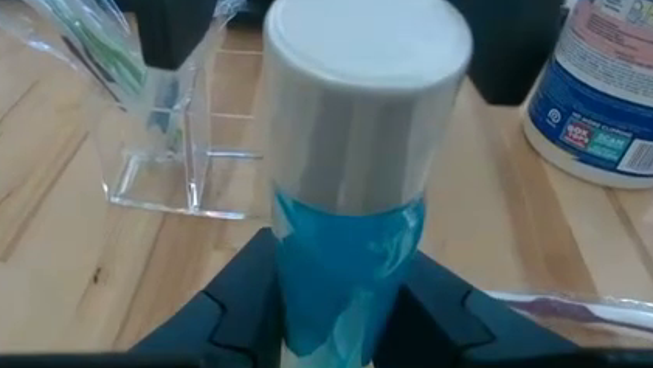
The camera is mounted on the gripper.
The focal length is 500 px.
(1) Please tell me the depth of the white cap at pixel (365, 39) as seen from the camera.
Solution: About 5.7 centimetres.
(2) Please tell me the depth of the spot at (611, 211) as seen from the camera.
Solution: About 35.4 centimetres.
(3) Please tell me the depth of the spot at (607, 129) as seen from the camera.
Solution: About 34.1 centimetres.
